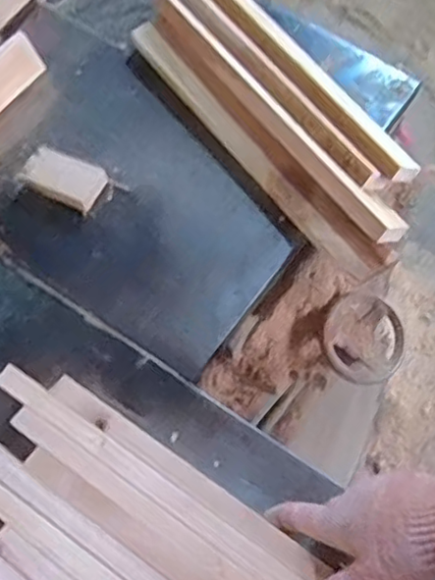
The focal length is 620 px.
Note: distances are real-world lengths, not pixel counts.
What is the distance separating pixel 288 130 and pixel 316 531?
38.8cm

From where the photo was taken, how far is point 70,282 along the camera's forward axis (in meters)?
0.629

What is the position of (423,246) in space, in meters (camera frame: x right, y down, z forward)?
(0.548, -0.114, 1.606)

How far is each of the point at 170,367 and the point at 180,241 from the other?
0.430ft

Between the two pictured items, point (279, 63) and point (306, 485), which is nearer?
point (306, 485)

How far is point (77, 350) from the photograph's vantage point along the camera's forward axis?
59.4 cm

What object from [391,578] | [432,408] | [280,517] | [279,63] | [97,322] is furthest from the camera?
[432,408]

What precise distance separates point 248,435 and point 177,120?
35.9 cm

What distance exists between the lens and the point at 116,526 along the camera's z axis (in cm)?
47.4

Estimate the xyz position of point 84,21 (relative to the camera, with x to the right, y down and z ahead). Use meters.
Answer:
(-0.151, -0.314, 0.786)

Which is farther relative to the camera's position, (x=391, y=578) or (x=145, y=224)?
(x=145, y=224)

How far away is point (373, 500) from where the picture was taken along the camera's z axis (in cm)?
42.9

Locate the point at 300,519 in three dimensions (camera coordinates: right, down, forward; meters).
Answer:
(0.063, 0.174, 0.454)

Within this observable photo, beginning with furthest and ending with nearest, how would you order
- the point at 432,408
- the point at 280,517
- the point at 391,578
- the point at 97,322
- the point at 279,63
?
1. the point at 432,408
2. the point at 279,63
3. the point at 97,322
4. the point at 280,517
5. the point at 391,578

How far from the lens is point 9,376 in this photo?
537 millimetres

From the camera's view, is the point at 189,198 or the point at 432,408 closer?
the point at 189,198

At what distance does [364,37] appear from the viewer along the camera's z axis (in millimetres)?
2033

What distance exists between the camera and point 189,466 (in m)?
0.509

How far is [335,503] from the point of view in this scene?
453 millimetres

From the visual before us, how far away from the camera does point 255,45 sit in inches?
27.16

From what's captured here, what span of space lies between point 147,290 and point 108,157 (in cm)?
16.5

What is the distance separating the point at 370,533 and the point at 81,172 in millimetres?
451

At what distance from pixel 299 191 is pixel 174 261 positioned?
143mm
